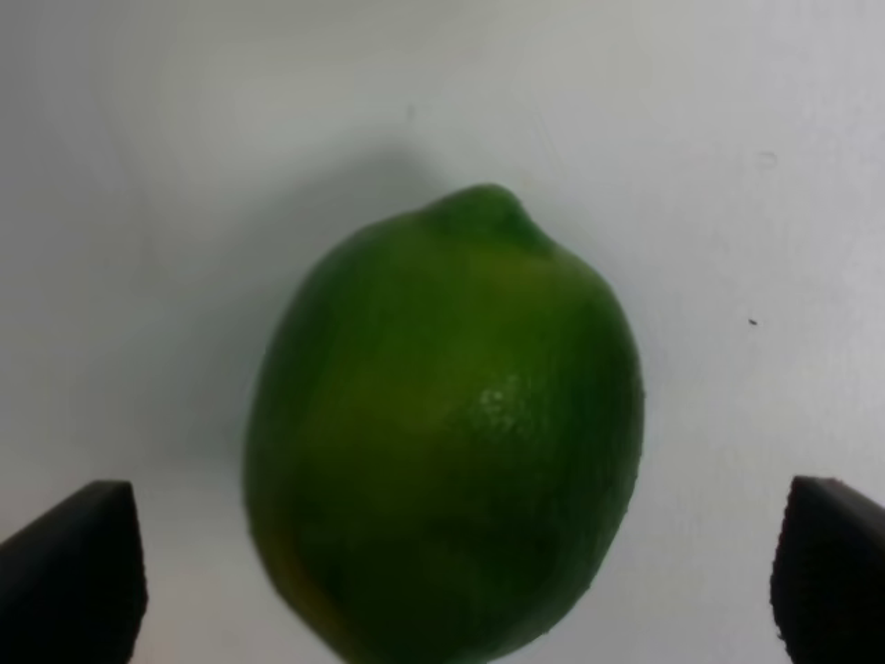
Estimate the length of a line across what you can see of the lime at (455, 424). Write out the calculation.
Real size: about 6.5 cm
Edges: (249, 424), (642, 424)
Size in the image = 642 - 249 = 393 px
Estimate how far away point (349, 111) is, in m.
0.168
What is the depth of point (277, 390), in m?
0.131
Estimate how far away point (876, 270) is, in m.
0.165
